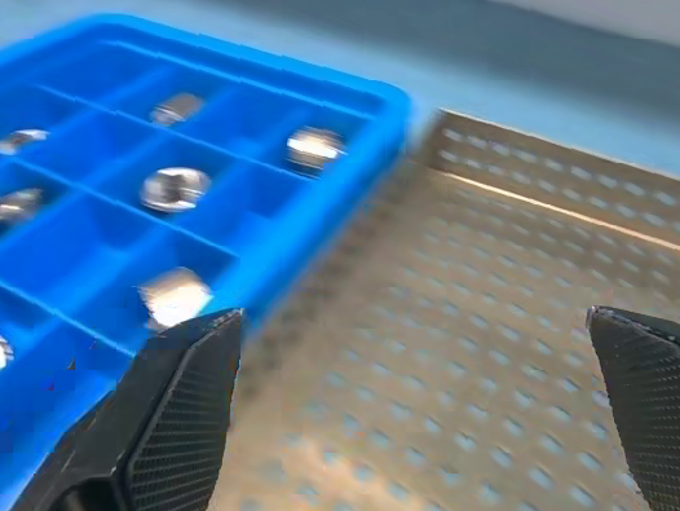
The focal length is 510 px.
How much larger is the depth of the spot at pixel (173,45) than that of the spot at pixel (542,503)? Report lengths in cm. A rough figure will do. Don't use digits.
Fifteen centimetres
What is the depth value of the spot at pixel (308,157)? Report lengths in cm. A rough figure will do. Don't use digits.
Thirty centimetres
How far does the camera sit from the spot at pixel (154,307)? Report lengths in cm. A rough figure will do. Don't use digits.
Twenty-two centimetres
